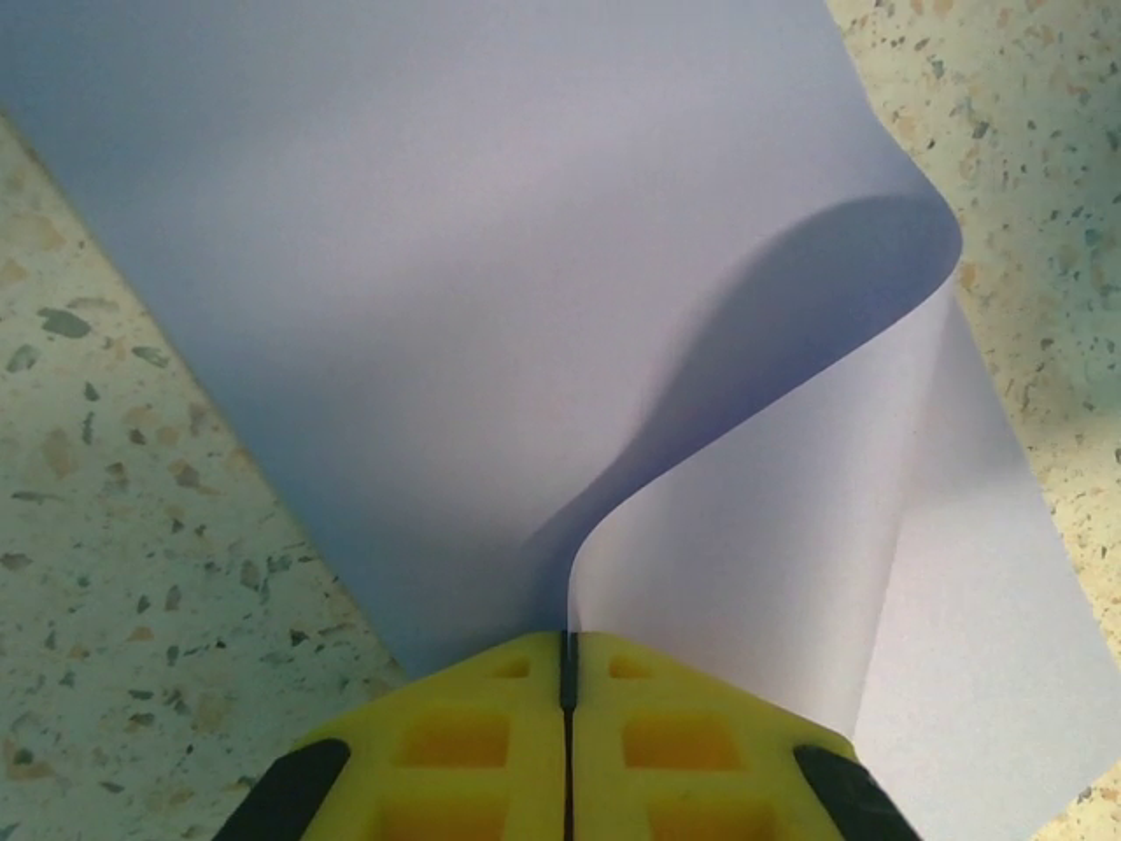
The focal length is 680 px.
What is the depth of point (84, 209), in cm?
7.6
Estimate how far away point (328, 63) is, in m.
0.081
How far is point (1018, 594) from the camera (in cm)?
11.3
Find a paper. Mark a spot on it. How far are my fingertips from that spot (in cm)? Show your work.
Where the fingertips would meet: pixel (569, 670), depth ≈ 9.3 cm
Paper: pixel (535, 281), depth ≈ 8.9 cm
Ahead = object depth − fingertip depth = 8.9 − 9.3 = -0.4 cm
Right of the fingertips ≈ -0.5 cm
Down from the fingertips ≈ -5.2 cm
Straight-line distance = √(ahead² + right² + down²) = √((-0.4)² + (-0.5)² + (-5.2)²) = 5.2 cm
